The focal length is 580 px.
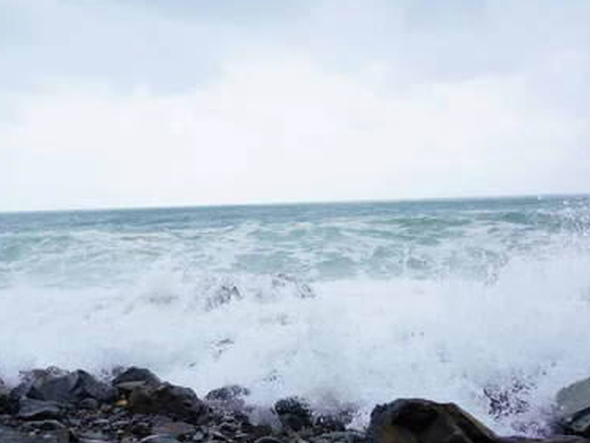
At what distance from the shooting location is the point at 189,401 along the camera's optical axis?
4687 mm

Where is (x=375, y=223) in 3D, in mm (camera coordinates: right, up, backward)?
(2773, -99, -19712)

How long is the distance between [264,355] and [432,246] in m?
10.1

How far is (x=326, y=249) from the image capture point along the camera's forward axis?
14.8 meters

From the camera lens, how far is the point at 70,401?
5.12m

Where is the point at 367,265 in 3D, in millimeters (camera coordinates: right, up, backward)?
(1620, -977, -12726)

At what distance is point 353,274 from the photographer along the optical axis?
1191 cm

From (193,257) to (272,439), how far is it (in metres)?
11.1

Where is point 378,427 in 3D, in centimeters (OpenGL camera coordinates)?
(35, -87, -237)

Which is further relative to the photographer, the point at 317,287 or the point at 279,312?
the point at 317,287

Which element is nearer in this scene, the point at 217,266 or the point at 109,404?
the point at 109,404

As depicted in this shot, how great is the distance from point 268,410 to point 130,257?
10.4 m

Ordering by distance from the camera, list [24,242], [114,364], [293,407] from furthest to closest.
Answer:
1. [24,242]
2. [114,364]
3. [293,407]

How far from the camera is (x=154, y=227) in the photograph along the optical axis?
2441 centimetres

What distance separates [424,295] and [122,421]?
5009mm

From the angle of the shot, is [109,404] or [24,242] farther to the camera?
[24,242]

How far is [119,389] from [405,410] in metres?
3.62

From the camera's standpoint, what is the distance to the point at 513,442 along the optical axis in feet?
7.77

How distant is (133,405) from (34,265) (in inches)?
410

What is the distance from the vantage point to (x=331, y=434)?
4107mm

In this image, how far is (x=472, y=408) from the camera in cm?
449

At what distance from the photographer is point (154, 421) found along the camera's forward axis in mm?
4413

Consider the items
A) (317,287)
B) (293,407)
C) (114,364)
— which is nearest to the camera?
(293,407)
